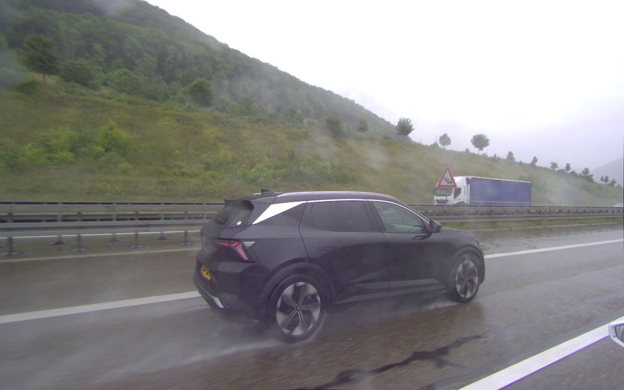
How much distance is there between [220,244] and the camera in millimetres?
2896

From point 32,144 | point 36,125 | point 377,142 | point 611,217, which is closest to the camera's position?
point 611,217

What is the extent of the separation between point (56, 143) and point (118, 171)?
258 inches

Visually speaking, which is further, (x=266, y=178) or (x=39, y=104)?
(x=39, y=104)

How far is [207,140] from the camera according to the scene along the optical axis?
44701 mm

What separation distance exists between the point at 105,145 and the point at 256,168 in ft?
53.0

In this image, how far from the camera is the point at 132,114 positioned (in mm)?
45746

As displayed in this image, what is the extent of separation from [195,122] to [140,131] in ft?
32.9

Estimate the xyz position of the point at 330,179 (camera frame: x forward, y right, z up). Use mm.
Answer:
(44581, 2255, 2343)

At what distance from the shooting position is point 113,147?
33621 mm

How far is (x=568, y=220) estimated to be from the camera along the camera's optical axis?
22.1 m

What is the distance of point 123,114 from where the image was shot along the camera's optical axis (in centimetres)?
4388

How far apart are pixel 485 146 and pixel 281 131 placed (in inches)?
1896

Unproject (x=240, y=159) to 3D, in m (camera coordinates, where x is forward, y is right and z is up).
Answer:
(42.23, -9.73, 4.82)

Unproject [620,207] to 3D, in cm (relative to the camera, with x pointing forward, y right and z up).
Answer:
(2804, 2685, -84)

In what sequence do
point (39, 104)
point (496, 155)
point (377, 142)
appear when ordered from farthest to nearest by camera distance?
point (377, 142) → point (39, 104) → point (496, 155)

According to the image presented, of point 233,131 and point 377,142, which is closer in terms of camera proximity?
point 233,131

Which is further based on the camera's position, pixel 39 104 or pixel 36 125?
pixel 39 104

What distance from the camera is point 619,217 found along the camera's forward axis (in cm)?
2710

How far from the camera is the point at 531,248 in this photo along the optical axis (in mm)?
10069

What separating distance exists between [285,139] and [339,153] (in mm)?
9890

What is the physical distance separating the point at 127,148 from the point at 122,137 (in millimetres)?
1227

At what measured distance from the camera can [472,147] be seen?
1510cm
